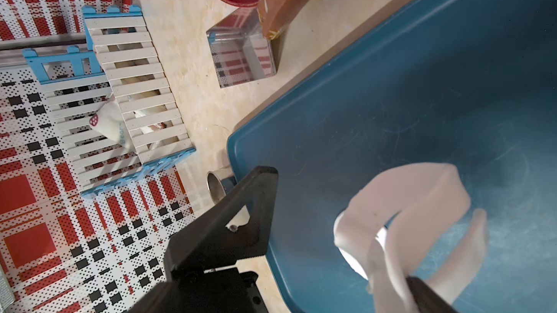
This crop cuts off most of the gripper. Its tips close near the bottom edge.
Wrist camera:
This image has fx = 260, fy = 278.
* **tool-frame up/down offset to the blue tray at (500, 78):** up by 0.062 meters
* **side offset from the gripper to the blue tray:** right by 0.106 meters
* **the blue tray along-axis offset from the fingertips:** 0.067 meters
